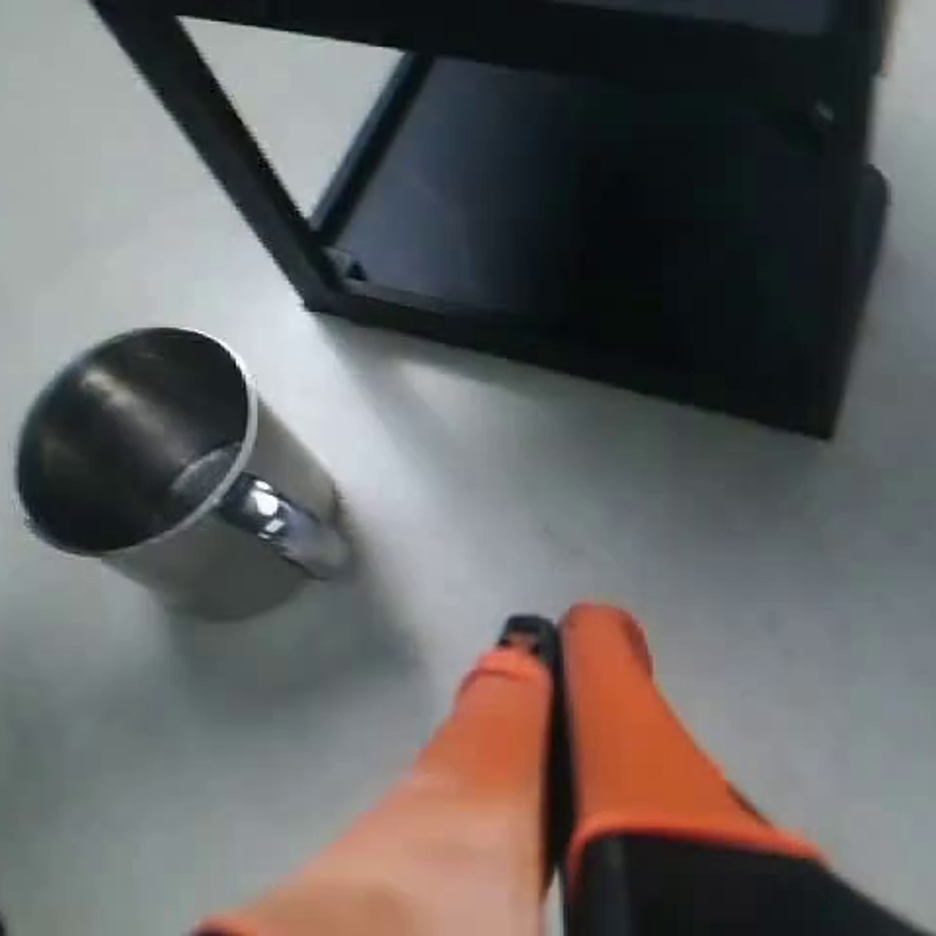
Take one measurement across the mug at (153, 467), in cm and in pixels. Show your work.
Physical span ≈ 11.0 cm
Opposite edges: (71, 360), (265, 613)
Span in pixels = √((265 - 71)² + (613 - 360)²) = 319 px
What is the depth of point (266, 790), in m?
0.33
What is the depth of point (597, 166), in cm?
41.3
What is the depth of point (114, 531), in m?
0.36
